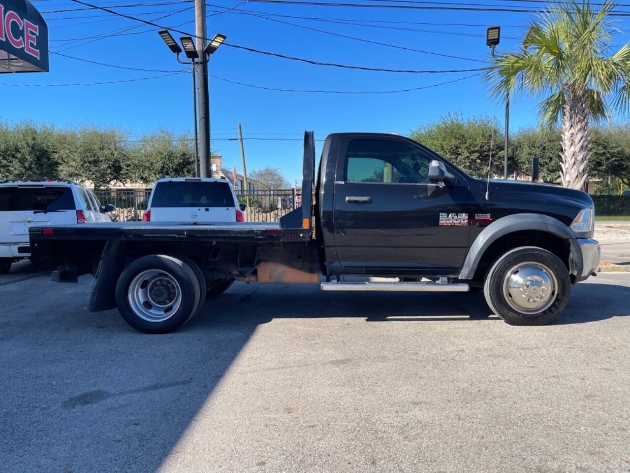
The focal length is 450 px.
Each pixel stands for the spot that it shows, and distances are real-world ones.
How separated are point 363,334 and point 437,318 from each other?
1254mm

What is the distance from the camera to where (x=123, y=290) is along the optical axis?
5238mm

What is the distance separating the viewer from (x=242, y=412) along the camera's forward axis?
3367mm

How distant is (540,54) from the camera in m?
10.0

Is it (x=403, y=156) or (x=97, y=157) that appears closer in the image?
(x=403, y=156)

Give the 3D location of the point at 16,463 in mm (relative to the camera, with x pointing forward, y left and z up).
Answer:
(2756, 1823, -1386)

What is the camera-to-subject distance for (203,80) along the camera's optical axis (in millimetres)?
13453

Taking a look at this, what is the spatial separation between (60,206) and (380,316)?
7047mm

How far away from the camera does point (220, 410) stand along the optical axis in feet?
11.2

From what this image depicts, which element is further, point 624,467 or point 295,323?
point 295,323

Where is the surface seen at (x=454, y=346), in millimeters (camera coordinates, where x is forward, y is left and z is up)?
(4820, -1488, -1172)

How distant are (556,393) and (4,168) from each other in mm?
30660

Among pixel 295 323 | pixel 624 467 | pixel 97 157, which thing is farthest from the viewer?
pixel 97 157

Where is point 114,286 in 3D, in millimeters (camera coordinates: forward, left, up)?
(5477, 2432, -607)

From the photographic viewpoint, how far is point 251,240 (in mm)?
5191

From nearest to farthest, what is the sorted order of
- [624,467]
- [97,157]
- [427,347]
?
[624,467], [427,347], [97,157]

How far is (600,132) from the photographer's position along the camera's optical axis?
96.0 feet

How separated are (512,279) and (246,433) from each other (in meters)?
3.65

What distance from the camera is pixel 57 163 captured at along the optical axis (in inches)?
1104

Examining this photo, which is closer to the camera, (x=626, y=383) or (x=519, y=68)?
(x=626, y=383)

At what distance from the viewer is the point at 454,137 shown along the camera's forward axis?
89.8ft

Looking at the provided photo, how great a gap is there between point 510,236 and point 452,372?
224 centimetres

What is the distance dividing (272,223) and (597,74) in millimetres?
8030
